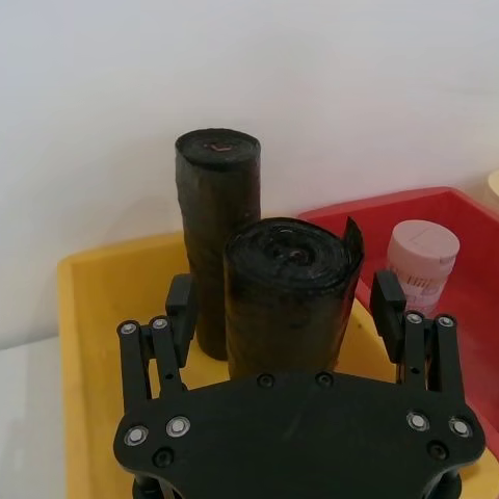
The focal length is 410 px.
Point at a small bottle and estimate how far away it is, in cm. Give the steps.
Location: (424, 248)
Opposite edges: (387, 253), (448, 275)
Span in the image = sqrt((448 - 387)^2 + (275 - 253)^2) = 65 px
Physical span ≈ 4.8 cm
Depth = focal length * physical span / span in the image = 410 * 4.8 / 65 = 30.3 cm
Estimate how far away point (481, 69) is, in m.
0.369
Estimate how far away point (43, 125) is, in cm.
24.3
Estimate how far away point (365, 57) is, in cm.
30.6
